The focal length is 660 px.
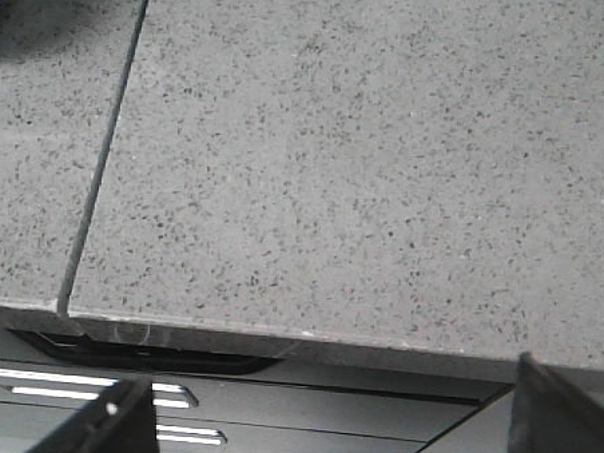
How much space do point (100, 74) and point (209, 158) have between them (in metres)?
0.070

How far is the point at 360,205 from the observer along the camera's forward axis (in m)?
0.287

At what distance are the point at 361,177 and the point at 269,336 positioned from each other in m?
0.083

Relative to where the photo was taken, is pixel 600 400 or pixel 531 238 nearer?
pixel 531 238

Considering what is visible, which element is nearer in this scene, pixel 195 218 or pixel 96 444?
pixel 96 444

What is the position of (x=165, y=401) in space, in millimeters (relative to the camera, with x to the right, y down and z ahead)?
(-103, 132, 497)

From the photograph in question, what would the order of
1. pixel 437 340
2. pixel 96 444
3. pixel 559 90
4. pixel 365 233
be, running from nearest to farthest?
pixel 96 444 → pixel 437 340 → pixel 365 233 → pixel 559 90

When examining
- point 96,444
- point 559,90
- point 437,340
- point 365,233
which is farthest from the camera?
point 559,90

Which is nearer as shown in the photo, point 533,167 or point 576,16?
point 533,167

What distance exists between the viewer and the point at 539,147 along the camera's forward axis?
0.300 metres

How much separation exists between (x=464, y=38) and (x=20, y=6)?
219 millimetres

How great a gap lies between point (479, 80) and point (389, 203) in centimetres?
8.1

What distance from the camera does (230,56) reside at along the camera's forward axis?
1.053 ft

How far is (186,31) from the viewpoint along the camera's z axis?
327 mm

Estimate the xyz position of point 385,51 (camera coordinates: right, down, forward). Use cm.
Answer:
(4.1, -8.6, 32.4)

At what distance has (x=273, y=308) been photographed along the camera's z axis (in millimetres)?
266

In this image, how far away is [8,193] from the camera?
288mm

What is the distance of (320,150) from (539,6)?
0.466ft

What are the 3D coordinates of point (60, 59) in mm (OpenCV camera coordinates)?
(-114, -79, 319)

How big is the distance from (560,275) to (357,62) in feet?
0.451

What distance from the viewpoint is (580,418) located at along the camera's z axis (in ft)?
0.297

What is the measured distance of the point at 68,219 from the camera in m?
0.283

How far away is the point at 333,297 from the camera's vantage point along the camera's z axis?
26.8 cm
